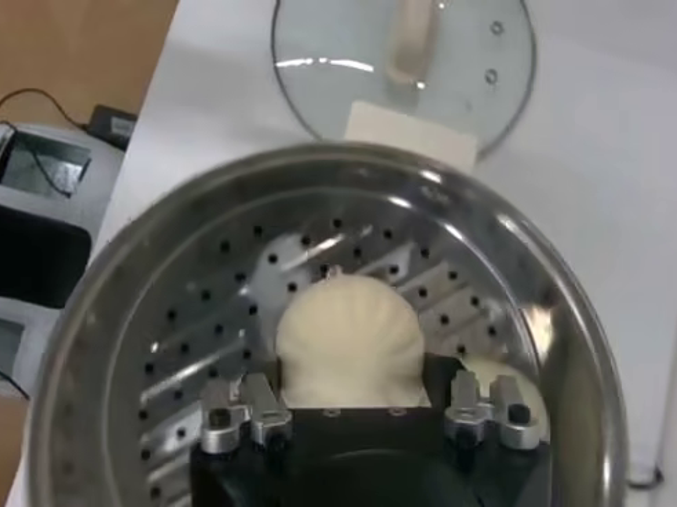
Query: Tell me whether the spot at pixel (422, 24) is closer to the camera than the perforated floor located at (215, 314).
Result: no
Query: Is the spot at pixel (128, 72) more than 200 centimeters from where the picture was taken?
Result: no
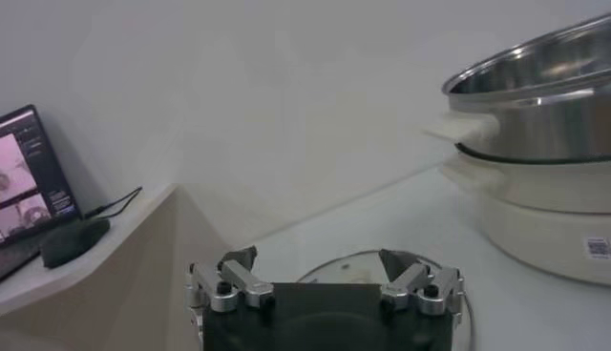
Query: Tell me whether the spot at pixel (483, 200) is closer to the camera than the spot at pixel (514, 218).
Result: no
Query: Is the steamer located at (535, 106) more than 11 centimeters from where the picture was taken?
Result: yes
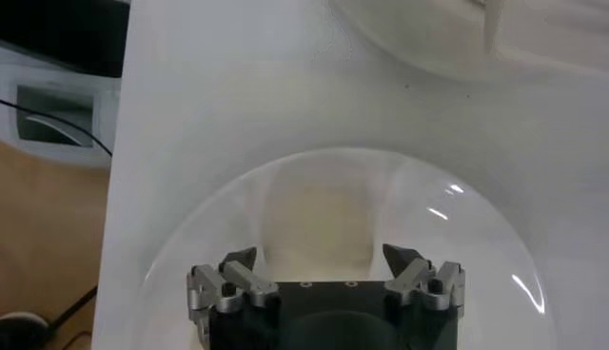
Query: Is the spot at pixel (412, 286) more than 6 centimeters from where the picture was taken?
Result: yes
